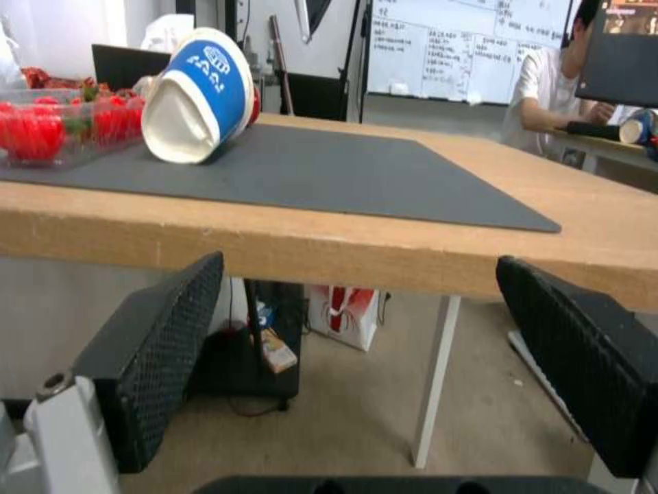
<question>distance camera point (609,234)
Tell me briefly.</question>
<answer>I'd say 0.228 meters.</answer>
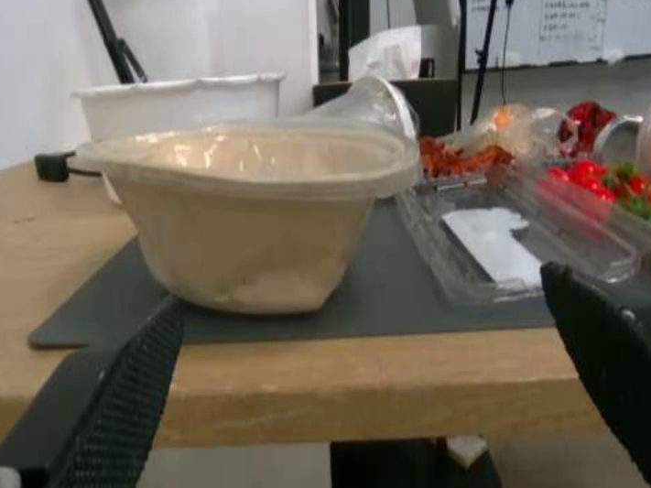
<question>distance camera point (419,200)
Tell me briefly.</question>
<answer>I'd say 0.378 meters.</answer>
